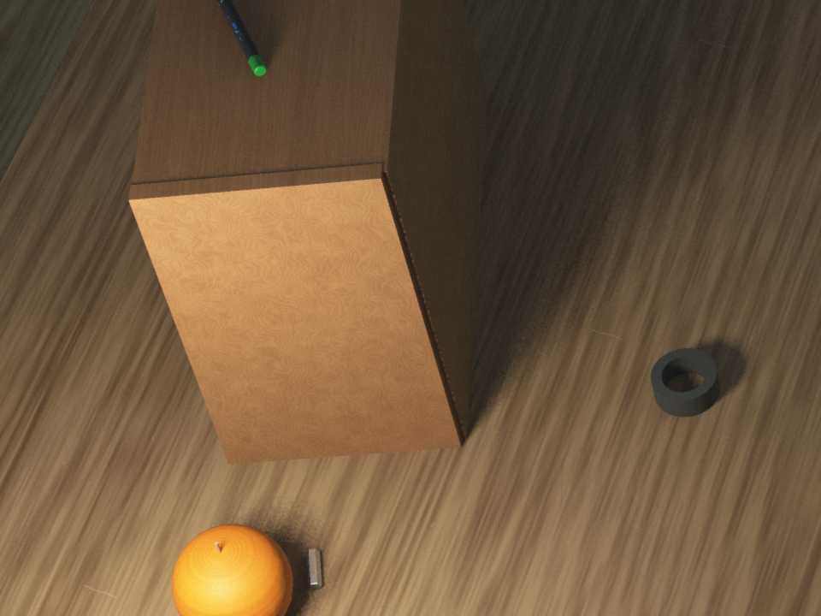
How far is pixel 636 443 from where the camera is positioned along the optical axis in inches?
104.81

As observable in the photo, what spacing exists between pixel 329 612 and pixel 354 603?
18 mm

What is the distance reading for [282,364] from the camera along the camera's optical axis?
8.623 ft

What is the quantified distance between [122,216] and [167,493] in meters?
0.28

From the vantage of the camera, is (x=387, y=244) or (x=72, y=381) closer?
(x=387, y=244)

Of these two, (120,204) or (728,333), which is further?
(120,204)

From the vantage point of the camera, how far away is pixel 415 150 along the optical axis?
2.58 metres

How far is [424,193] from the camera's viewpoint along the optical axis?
8.543 feet

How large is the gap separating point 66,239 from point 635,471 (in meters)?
0.52

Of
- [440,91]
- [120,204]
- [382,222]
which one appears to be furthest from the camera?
[120,204]

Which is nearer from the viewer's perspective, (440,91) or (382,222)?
(382,222)

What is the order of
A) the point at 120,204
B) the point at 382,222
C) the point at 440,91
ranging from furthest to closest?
the point at 120,204
the point at 440,91
the point at 382,222

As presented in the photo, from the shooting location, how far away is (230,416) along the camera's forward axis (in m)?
2.68

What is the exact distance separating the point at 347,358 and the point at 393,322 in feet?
0.17

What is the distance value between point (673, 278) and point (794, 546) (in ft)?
0.86

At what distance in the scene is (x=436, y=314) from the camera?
2.61 meters

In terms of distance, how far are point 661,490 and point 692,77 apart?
0.39 metres

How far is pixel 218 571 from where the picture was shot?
2566 mm

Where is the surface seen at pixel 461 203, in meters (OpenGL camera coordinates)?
(0.037, 0.077, -2.750)

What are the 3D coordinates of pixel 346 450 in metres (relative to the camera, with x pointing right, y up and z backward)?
(-0.046, -0.102, -2.701)

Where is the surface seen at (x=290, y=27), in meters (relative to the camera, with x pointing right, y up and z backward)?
(-0.082, 0.192, -2.575)

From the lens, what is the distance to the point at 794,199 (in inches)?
109.37

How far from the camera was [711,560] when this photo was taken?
2585 mm
